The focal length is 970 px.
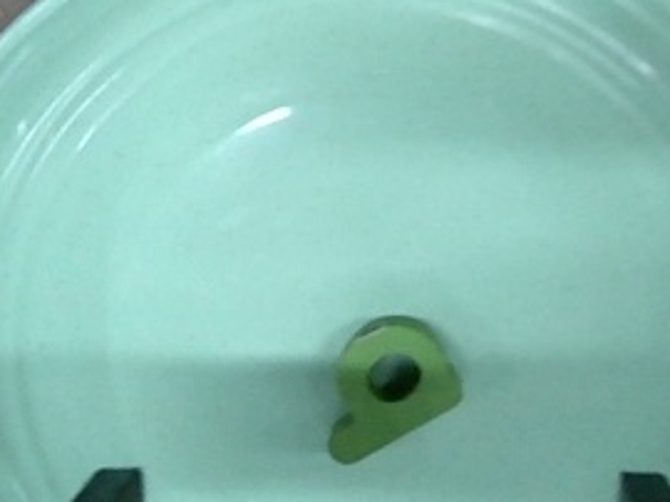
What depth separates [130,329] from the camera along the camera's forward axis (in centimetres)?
22.1

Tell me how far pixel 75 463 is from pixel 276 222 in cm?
7.2

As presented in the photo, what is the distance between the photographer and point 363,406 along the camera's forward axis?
0.692ft

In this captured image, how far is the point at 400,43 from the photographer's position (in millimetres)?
200

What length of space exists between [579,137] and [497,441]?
71mm

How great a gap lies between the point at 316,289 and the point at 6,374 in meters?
0.070

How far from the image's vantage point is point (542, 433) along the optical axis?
0.718ft

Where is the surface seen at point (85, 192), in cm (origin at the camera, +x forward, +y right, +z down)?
(21.2, -5.3, -1.3)

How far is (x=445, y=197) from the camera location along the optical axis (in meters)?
0.208

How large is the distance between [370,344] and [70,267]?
2.65 inches

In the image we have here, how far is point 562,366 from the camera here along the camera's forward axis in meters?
0.215

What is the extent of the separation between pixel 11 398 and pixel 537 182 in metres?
0.124

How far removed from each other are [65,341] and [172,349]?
23 millimetres

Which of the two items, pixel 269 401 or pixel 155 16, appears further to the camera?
pixel 269 401

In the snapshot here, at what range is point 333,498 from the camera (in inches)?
8.93

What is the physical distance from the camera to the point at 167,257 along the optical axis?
21.6cm

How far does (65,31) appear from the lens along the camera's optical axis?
19.0 cm

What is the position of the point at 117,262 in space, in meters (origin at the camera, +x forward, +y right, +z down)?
(0.217, -0.047, 0.002)

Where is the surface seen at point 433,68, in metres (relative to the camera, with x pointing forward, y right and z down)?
(0.201, 0.021, -0.039)

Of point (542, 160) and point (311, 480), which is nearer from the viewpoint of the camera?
point (542, 160)
